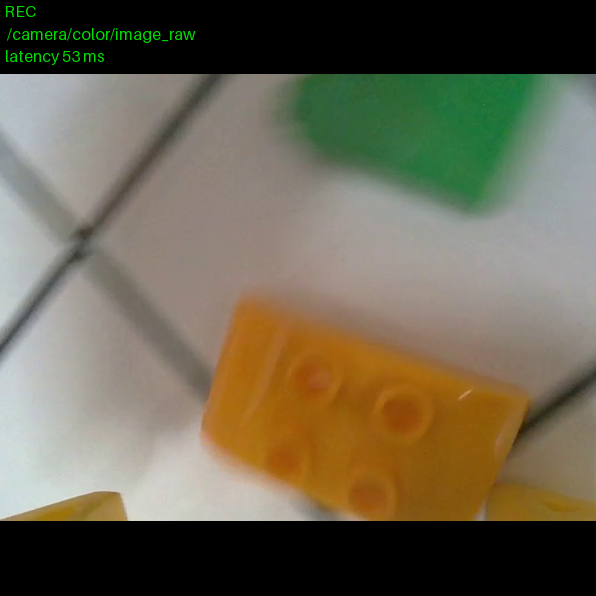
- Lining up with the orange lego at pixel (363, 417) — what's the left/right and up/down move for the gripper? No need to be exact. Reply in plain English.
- To center the orange lego at pixel (363, 417) on the tool axis, the gripper moves 0 inches right and 1 inch up.
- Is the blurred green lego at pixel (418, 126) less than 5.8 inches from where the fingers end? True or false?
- True.
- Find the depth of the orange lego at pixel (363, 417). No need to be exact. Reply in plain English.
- Relative to the camera, the orange lego at pixel (363, 417) sits at a depth of 3 inches.
